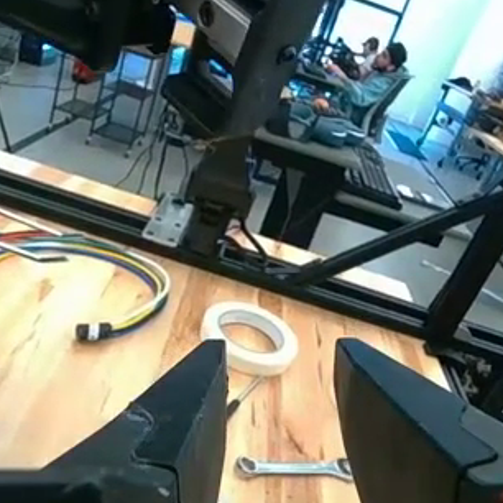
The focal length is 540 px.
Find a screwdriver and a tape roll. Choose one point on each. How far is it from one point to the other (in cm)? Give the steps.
Screwdriver: at (258, 378), depth: about 57.5 cm
Tape roll: at (229, 313), depth: about 65.0 cm
Gap across the image: about 7.3 cm
Depth gap = 65.0 - 57.5 = 7.5 cm
Total distance = sqrt(gap across the image^2 + depth gap^2) = sqrt(7.3^2 + 7.5^2) = 10.5 cm
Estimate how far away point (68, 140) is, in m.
3.529
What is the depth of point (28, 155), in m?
3.128
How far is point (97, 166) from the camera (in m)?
3.287
